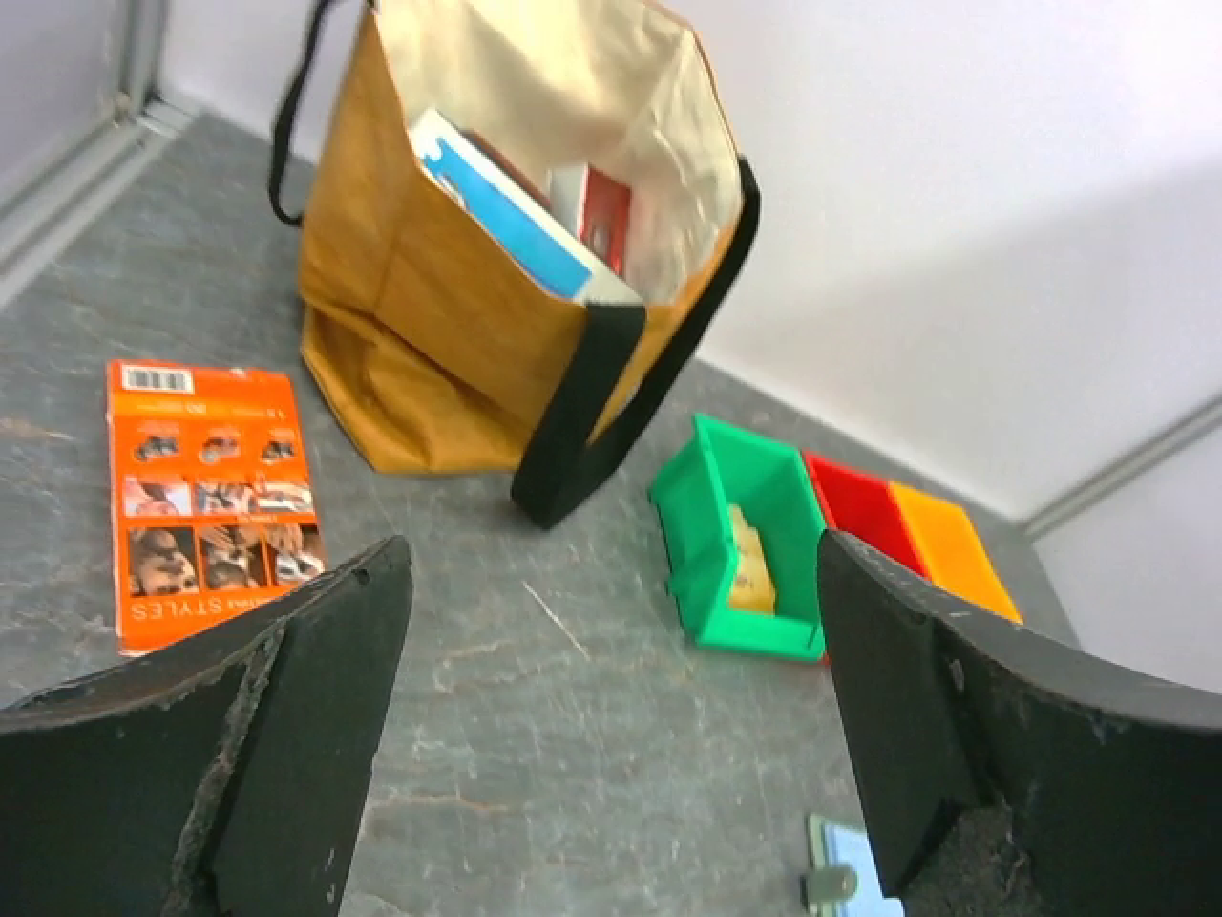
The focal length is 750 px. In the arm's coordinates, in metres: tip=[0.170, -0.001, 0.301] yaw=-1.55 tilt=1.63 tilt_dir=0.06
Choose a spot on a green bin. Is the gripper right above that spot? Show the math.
Green bin: pixel (694, 505)
Spot straight below the gripper: (268, 905)
Error right in the image ≈ 0.221 m
Error up in the image ≈ 0.299 m
Image right, in the arm's axes = (cos(yaw), sin(yaw)) = (cos(-1.55), sin(-1.55)) = (0.021, -1.000)
Image up, in the arm's axes = (-sin(yaw), cos(yaw)) = (1.000, 0.021)
Move = error right × image right + error up × image up = 0.221 × (0.021, -1.000) + 0.299 × (1.000, 0.021) = (0.304, -0.215) m
Target = tip + move = (0.170, -0.001) + (0.304, -0.215) = (0.474, -0.216) m
Distance to move = √(0.304² + (-0.215)²) = 0.372 m
Lined up (within 0.02 m)? 0.372 ≥ 0.02, so no
